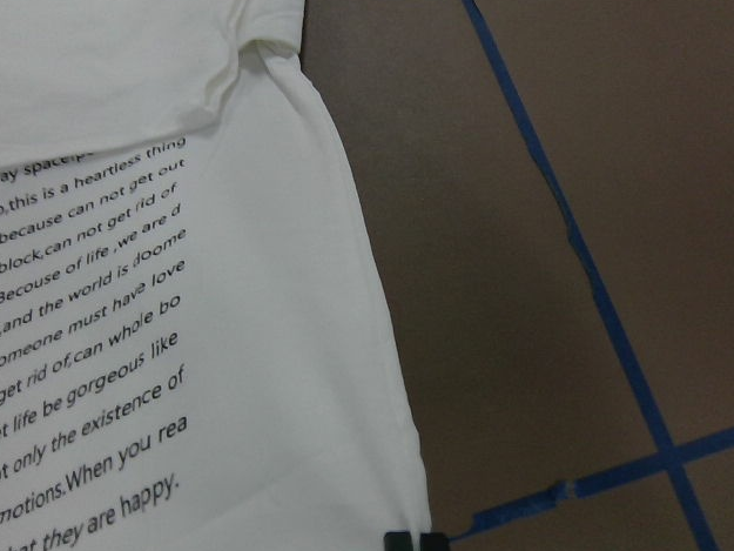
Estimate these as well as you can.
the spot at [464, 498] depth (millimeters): 305
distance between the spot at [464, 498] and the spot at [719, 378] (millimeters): 166
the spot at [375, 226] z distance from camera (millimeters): 355
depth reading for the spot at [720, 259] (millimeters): 340
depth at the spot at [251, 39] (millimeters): 381
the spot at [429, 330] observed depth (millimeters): 334
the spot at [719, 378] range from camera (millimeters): 318
